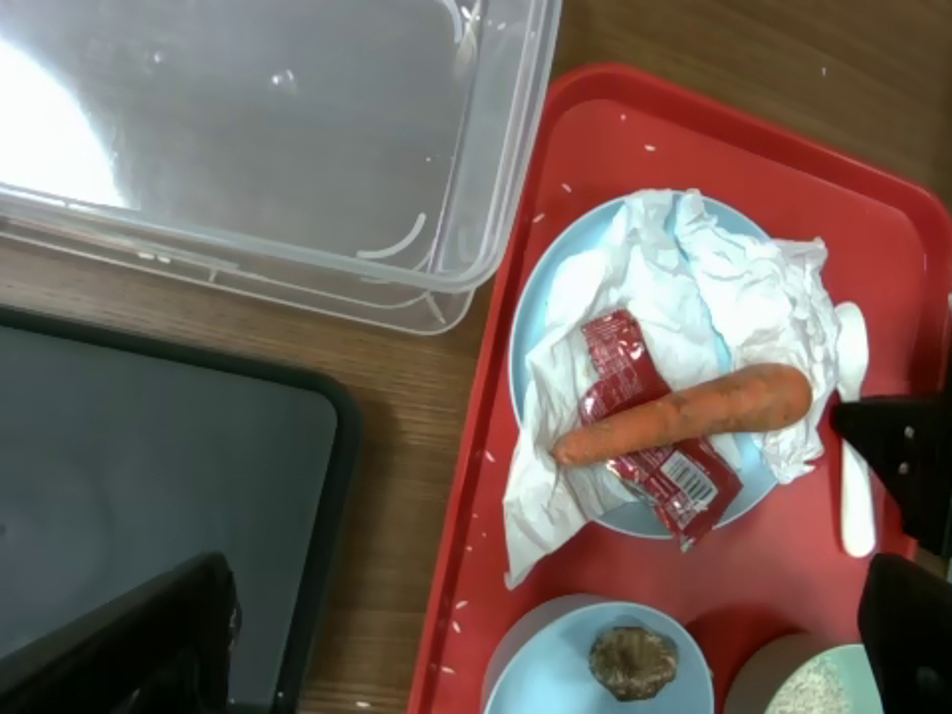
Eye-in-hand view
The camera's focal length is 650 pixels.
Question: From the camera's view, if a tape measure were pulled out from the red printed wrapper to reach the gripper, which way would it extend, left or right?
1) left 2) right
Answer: 1

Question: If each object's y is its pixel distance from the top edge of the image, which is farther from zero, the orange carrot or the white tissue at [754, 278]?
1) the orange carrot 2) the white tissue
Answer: 1

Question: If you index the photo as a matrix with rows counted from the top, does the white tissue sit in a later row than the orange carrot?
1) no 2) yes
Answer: 1

